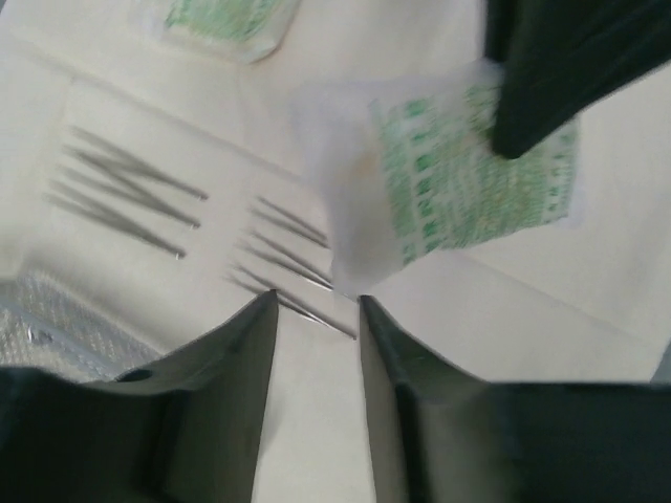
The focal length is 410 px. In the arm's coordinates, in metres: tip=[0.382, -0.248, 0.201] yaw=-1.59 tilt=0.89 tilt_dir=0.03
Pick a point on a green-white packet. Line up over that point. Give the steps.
Green-white packet: at (411, 182)
Going straight down, the gripper lands at: (342, 278)
Error right in the picture ≈ 0.032 m
Error up in the picture ≈ 0.043 m
Picture right, in the arm's axes = (cos(yaw), sin(yaw)) = (cos(-1.59), sin(-1.59)) = (-0.019, -1.000)
Picture up, in the arm's axes = (-sin(yaw), cos(yaw)) = (1.000, -0.019)
Move = error right * picture right + error up * picture up = 0.032 * (-0.019, -1.000) + 0.043 * (1.000, -0.019) = (0.042, -0.033) m
Target = tip + move = (0.382, -0.248) + (0.042, -0.033) = (0.424, -0.281) m
Length of the move = sqrt(0.042^2 + (-0.033)^2) = 0.053 m
Lined up already (within 0.02 m)? 0.053 >= 0.02, so no
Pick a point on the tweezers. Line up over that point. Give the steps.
Tweezers: at (87, 209)
Going straight down, the gripper lands at: (342, 278)
Error right in the picture ≈ -0.211 m
Error up in the picture ≈ 0.055 m
Picture right, in the arm's axes = (cos(yaw), sin(yaw)) = (cos(-1.59), sin(-1.59)) = (-0.019, -1.000)
Picture up, in the arm's axes = (-sin(yaw), cos(yaw)) = (1.000, -0.019)
Move = error right * picture right + error up * picture up = -0.211 * (-0.019, -1.000) + 0.055 * (1.000, -0.019) = (0.059, 0.210) m
Target = tip + move = (0.382, -0.248) + (0.059, 0.210) = (0.441, -0.038) m
Length of the move = sqrt(0.059^2 + 0.210^2) = 0.218 m
Lined up already (within 0.02 m)? 0.218 >= 0.02, so no
